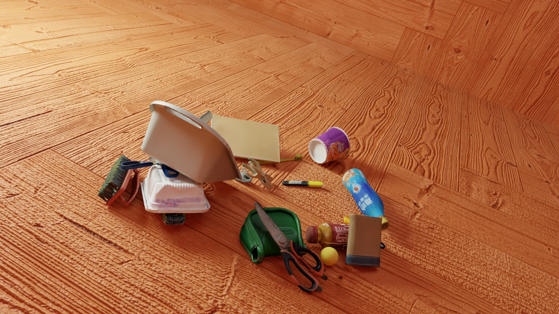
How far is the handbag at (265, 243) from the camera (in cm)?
87.5
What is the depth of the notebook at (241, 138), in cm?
119.9
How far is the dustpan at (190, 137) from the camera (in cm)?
92.0
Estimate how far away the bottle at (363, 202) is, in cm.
111.4
